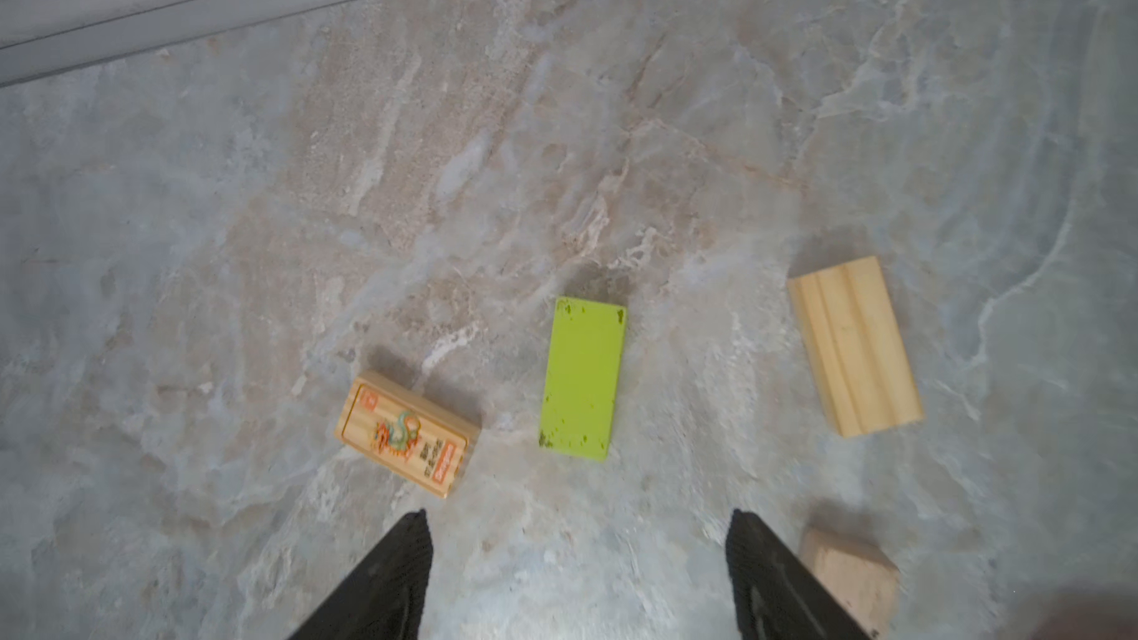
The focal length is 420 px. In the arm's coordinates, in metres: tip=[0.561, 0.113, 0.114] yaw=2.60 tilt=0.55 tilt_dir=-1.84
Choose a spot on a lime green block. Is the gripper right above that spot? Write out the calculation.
Lime green block: pixel (588, 324)
Going straight down, the gripper lands at: (604, 440)
Offset right in the image ≈ -0.007 m
Offset up in the image ≈ 0.045 m
Image right, in the arm's axes = (cos(yaw), sin(yaw)) = (cos(2.60), sin(2.60)) = (-0.857, 0.516)
Image up, in the arm's axes = (-sin(yaw), cos(yaw)) = (-0.516, -0.857)
Move = offset right · image right + offset up · image up = -0.007 · (-0.857, 0.516) + 0.045 · (-0.516, -0.857) = (-0.017, -0.042) m
Target = tip + move = (0.561, 0.113) + (-0.017, -0.042) = (0.544, 0.071) m
Length of the move = √((-0.017)² + (-0.042)²) = 0.045 m
Lined up (within 0.02 m)? 0.045 ≥ 0.02, so no
